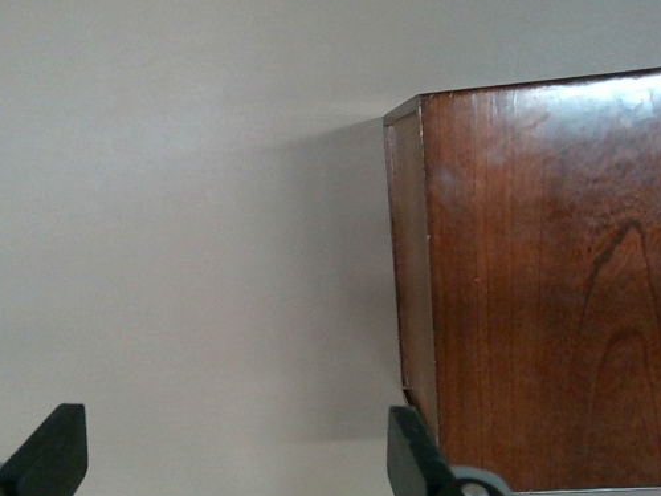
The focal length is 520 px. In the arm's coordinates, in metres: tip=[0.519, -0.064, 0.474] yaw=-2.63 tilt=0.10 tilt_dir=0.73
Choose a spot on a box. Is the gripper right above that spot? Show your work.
Box: pixel (558, 285)
Where the gripper would land: (297, 246)
Gap right in the picture ≈ 0.218 m
Gap up in the picture ≈ -0.006 m
Picture right, in the arm's axes = (cos(yaw), sin(yaw)) = (cos(-2.63), sin(-2.63)) = (-0.872, -0.490)
Picture up, in the arm's axes = (-sin(yaw), cos(yaw)) = (0.490, -0.872)
Move = gap right × picture right + gap up × picture up = 0.218 × (-0.872, -0.490) + (-0.006) × (0.490, -0.872) = (-0.193, -0.102) m
Goal = tip + move = (0.519, -0.064) + (-0.193, -0.102) = (0.326, -0.166) m
Distance to move = √((-0.193)² + (-0.102)²) = 0.218 m
Lined up (within 0.02 m)? 0.218 ≥ 0.02, so no
